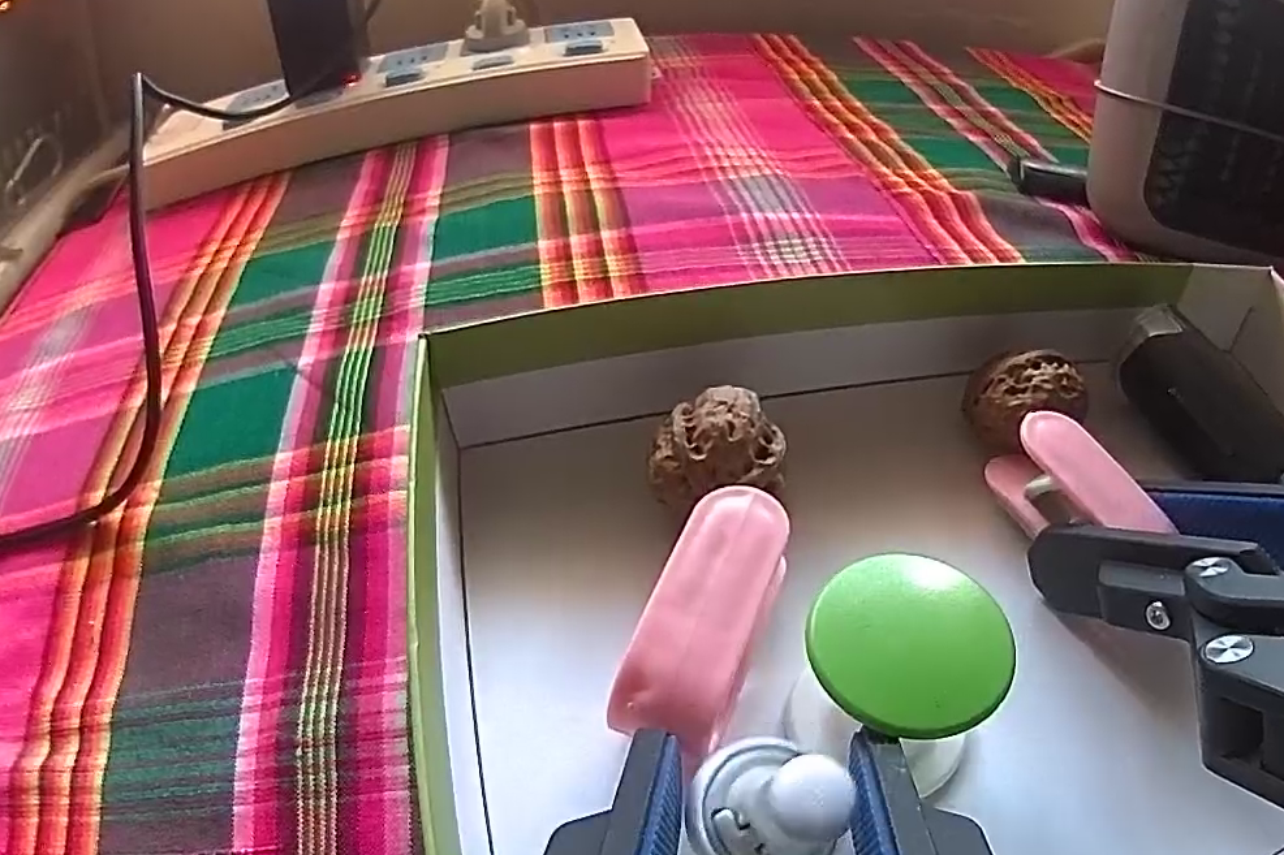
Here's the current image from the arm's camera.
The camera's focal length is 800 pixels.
Depth to the pink clip seen at (x=703, y=620), please.
a) 12.8 centimetres
b) 7.5 centimetres
a)
What width must the gripper clear to close on the green-capped mushroom toy seen at (x=912, y=646)?
a) 5.5 centimetres
b) 3.2 centimetres
b)
Say how far the green-capped mushroom toy seen at (x=912, y=646) is from the small white toy seen at (x=762, y=821).
a) 8.7 centimetres
b) 5.5 centimetres
c) 3.5 centimetres
c)
distance camera the small white toy seen at (x=762, y=821)
a) 7.2 centimetres
b) 11.0 centimetres
b)
